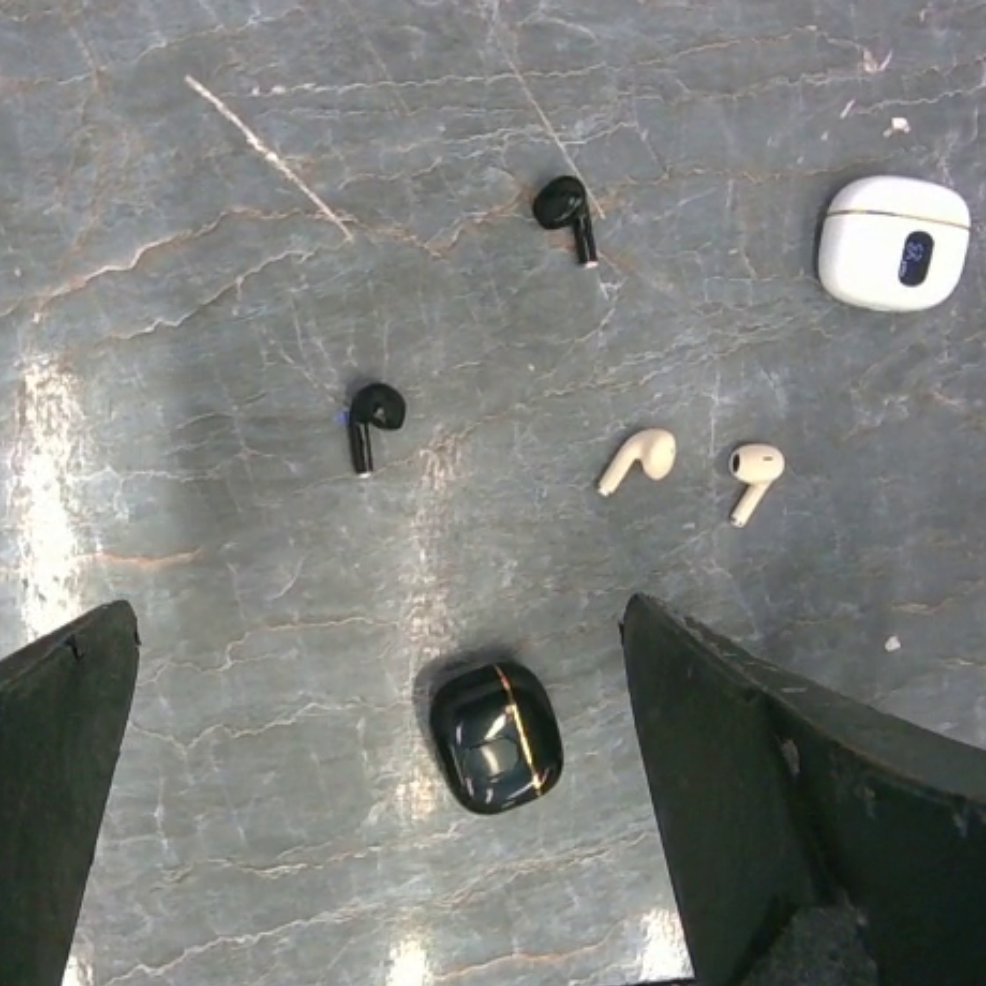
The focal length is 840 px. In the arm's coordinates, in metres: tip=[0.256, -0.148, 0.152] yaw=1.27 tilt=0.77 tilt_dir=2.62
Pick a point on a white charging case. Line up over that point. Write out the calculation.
White charging case: at (894, 236)
Going straight down, the gripper lands at: (299, 519)
Error right in the image ≈ 0.206 m
Error up in the image ≈ 0.096 m
Image right, in the arm's axes = (cos(yaw), sin(yaw)) = (cos(1.27), sin(1.27)) = (0.296, 0.955)
Image up, in the arm's axes = (-sin(yaw), cos(yaw)) = (-0.955, 0.296)
Move = error right · image right + error up · image up = 0.206 · (0.296, 0.955) + 0.096 · (-0.955, 0.296) = (-0.031, 0.225) m
Goal = tip + move = (0.256, -0.148) + (-0.031, 0.225) = (0.225, 0.077) m
Length of the move = √((-0.031)² + 0.225²) = 0.227 m
Lined up already (within 0.02 m)? 0.227 ≥ 0.02, so no
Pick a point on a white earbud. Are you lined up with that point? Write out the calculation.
White earbud: at (650, 449)
Going straight down, the gripper lands at: (299, 519)
Error right in the image ≈ 0.124 m
Error up in the image ≈ 0.023 m
Image right, in the arm's axes = (cos(yaw), sin(yaw)) = (cos(1.27), sin(1.27)) = (0.296, 0.955)
Image up, in the arm's axes = (-sin(yaw), cos(yaw)) = (-0.955, 0.296)
Move = error right · image right + error up · image up = 0.124 · (0.296, 0.955) + 0.023 · (-0.955, 0.296) = (0.015, 0.125) m
Goal = tip + move = (0.256, -0.148) + (0.015, 0.125) = (0.271, -0.023) m
Length of the move = √(0.015² + 0.125²) = 0.126 m
Lined up (within 0.02 m)? 0.126 ≥ 0.02, so no
